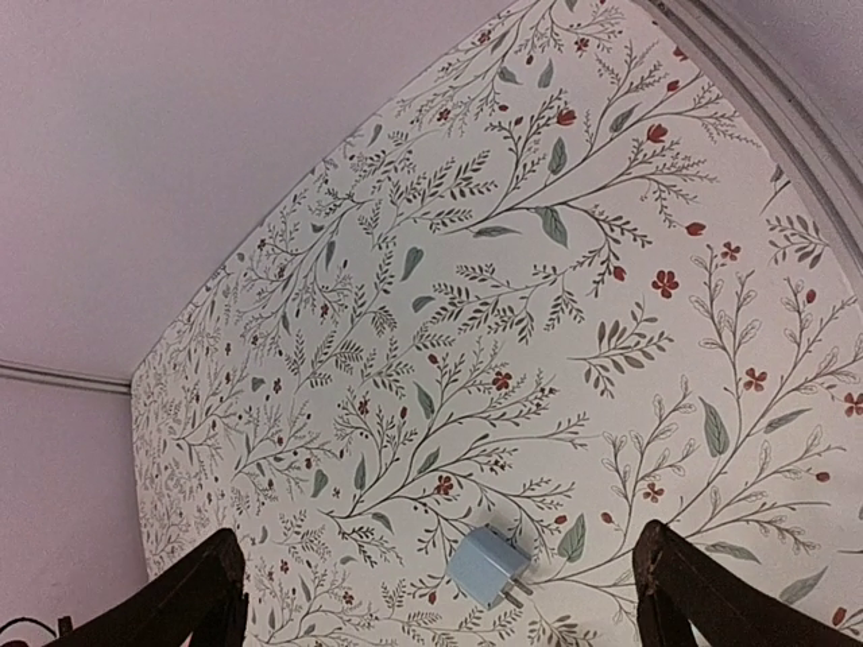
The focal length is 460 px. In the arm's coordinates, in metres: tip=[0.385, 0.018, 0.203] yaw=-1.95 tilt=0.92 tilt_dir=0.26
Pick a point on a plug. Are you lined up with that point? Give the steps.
Plug: at (487, 566)
Spot straight below the gripper: (644, 473)
Gap right in the picture ≈ -0.095 m
Gap up in the picture ≈ -0.056 m
Picture right, in the arm's axes = (cos(yaw), sin(yaw)) = (cos(-1.95), sin(-1.95)) = (-0.370, -0.929)
Picture up, in the arm's axes = (-sin(yaw), cos(yaw)) = (0.929, -0.370)
Move = gap right · picture right + gap up · picture up = -0.095 · (-0.370, -0.929) + (-0.056) · (0.929, -0.370) = (-0.017, 0.109) m
Target = tip + move = (0.385, 0.018) + (-0.017, 0.109) = (0.368, 0.127) m
Distance to move = √((-0.017)² + 0.109²) = 0.110 m
Lined up (within 0.02 m)? 0.110 ≥ 0.02, so no
